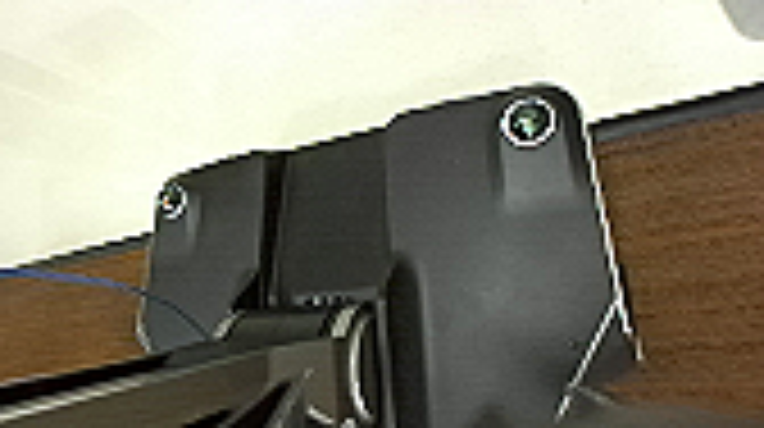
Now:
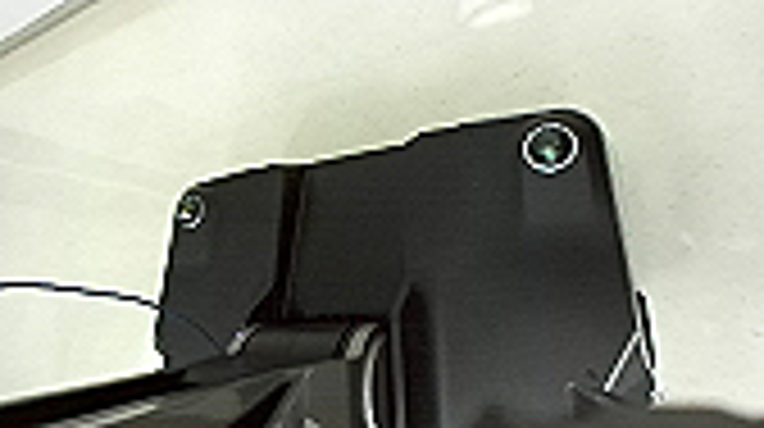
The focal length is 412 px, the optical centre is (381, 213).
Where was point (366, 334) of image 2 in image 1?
[352, 311]
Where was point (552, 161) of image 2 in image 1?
[530, 135]
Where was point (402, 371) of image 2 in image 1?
[388, 347]
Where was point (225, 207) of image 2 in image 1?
[207, 196]
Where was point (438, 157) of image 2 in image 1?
[419, 135]
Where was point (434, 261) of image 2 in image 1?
[417, 239]
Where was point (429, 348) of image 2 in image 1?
[415, 324]
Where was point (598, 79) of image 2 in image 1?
[576, 57]
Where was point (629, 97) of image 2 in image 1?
[607, 75]
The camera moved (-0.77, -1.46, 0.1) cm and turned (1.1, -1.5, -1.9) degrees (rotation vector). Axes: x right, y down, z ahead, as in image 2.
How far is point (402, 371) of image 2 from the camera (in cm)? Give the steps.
Same point in image 1: (388, 347)
Lens distortion: small
With the camera's turn undone = (388, 347) rotated by (-1.1, 1.5, 1.9) degrees = (394, 356)
Disparity in y = 356 - 371 = -15 px
Pixels from centre = 356 - 213 = 143 px
Depth = (focal length * move down - pixels from centre * move ahead) / disparity = (412 * (-1.46) - 143 * 0.1) / (-15) = (-601.52 - 14.3) / (-15) = -615.82 / (-15) = 41.1 cm
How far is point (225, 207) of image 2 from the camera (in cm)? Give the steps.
Same point in image 1: (207, 196)
Lens distortion: small
With the camera's turn undone = (207, 196) rotated by (-1.1, 1.5, 1.9) degrees = (220, 199)
Disparity in y = 199 - 207 = -8 px, too small to triangulate
Depth: about 64.1 cm
